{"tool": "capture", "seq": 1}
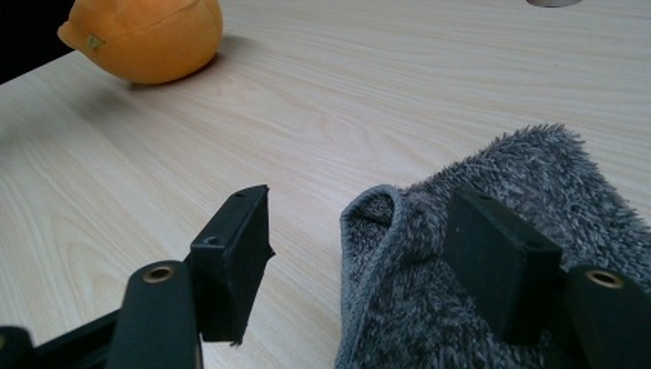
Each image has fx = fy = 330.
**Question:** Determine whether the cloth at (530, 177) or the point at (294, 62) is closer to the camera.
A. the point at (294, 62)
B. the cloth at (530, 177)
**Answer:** B.

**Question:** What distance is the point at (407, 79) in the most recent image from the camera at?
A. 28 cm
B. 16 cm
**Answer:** A.

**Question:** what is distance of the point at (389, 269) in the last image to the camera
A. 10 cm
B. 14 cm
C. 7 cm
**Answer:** B.

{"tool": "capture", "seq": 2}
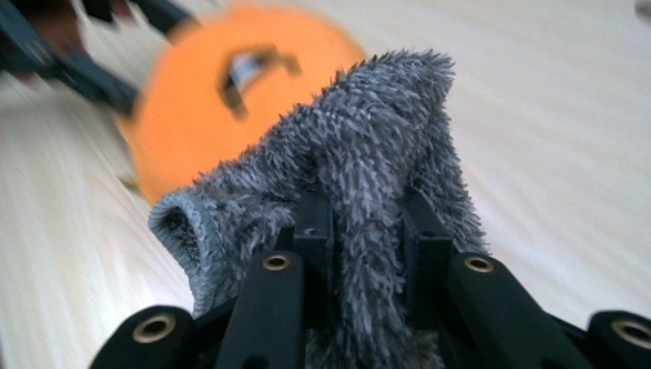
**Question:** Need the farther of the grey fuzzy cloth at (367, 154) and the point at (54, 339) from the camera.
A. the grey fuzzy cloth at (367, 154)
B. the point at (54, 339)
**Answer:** B.

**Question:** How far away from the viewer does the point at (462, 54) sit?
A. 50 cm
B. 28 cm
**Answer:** B.

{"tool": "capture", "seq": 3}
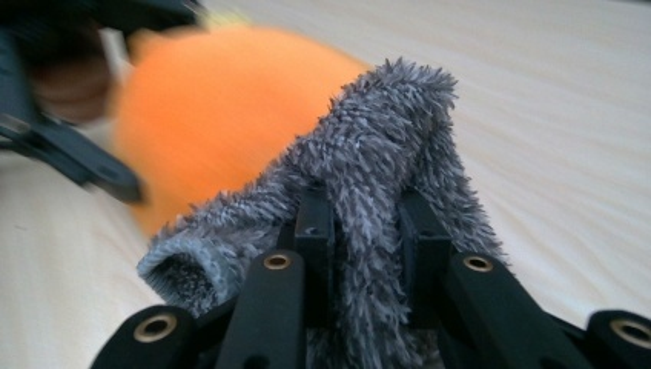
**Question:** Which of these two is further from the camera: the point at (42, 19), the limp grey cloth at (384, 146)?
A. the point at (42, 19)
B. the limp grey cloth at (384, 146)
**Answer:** A.

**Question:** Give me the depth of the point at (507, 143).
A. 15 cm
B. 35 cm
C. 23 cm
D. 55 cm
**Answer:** C.

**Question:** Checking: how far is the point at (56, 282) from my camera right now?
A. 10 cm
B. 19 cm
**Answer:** B.

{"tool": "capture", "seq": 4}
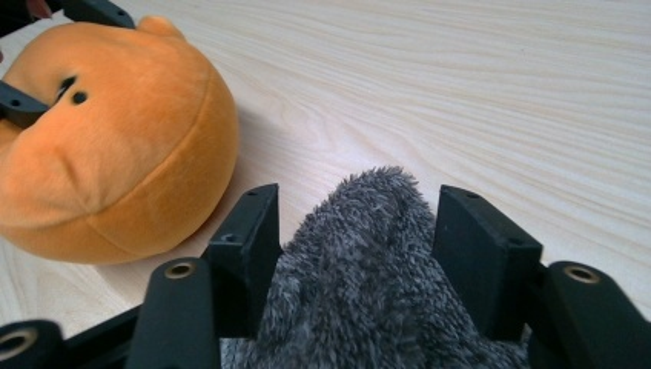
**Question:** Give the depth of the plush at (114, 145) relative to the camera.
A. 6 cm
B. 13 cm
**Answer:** B.

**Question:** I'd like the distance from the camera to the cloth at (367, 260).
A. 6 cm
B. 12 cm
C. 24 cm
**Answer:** B.

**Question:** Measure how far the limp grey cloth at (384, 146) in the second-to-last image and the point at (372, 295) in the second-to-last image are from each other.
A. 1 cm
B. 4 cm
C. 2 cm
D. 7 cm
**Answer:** B.

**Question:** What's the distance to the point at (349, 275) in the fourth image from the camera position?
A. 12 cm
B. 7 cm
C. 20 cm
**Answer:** A.

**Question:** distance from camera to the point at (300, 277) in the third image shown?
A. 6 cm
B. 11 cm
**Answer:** A.

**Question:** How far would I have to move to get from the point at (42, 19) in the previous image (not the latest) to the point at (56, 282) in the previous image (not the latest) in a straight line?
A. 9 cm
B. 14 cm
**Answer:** B.

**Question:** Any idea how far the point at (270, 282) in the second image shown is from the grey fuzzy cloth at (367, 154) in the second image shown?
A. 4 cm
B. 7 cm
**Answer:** A.

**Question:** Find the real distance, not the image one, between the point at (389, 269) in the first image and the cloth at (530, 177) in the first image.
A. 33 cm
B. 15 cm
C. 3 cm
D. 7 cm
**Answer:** D.

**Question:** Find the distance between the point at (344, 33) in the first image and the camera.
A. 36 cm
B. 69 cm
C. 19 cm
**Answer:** A.

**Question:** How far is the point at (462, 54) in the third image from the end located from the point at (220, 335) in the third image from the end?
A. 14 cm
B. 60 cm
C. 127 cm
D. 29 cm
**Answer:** D.

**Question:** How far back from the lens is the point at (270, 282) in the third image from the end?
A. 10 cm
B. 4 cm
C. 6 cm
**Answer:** C.

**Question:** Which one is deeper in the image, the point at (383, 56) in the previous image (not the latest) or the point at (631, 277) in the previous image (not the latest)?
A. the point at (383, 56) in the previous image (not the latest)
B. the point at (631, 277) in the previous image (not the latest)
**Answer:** A.

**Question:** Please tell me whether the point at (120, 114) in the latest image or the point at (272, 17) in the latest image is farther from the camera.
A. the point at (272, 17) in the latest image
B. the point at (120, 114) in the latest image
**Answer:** A.

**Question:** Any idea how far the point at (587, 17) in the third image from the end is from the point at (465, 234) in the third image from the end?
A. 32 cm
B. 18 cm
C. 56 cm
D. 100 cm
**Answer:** A.

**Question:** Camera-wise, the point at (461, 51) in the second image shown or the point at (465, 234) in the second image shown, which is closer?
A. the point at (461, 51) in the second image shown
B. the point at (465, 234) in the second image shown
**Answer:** B.

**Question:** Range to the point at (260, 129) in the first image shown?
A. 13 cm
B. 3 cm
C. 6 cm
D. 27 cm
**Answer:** D.

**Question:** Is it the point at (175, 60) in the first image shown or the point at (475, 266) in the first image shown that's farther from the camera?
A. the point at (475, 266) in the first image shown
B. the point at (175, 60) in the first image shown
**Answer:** B.

